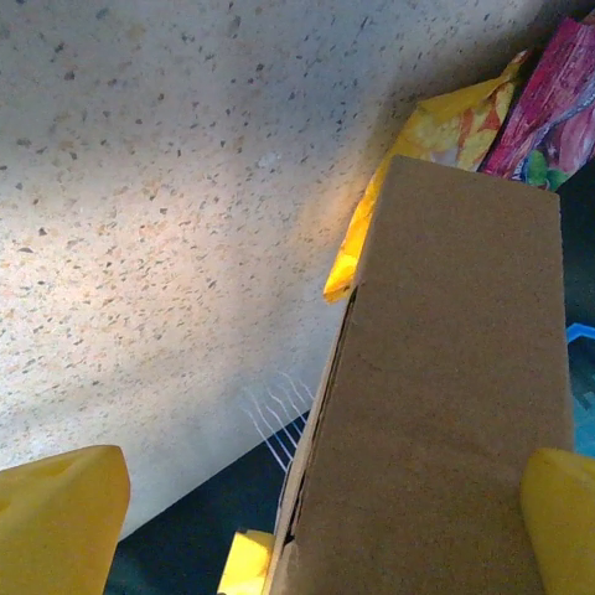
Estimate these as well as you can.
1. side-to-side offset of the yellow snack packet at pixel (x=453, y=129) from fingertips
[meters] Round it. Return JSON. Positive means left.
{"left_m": -0.05}
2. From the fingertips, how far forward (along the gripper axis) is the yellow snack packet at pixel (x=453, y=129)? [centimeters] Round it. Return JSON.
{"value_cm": 14}
